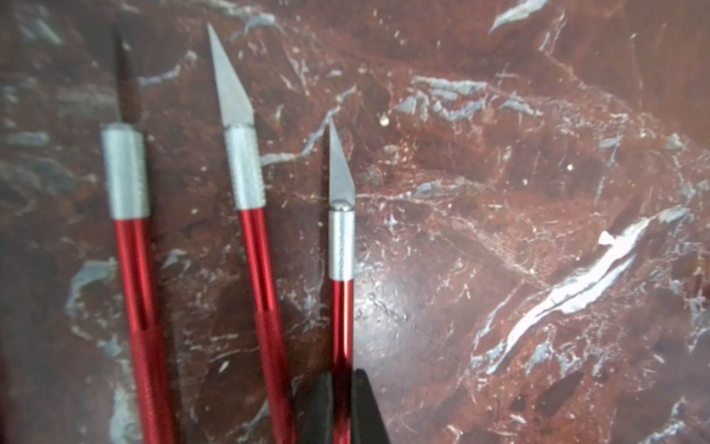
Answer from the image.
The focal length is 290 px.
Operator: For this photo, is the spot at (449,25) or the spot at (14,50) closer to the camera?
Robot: The spot at (14,50)
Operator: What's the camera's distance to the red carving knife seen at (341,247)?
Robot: ~8.9 cm
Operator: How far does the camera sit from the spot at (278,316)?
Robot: ~8.6 cm
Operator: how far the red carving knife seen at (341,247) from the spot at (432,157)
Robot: ~4.3 cm
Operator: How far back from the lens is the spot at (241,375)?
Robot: ~8.9 cm
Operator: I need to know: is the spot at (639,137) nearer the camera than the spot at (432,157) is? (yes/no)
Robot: No
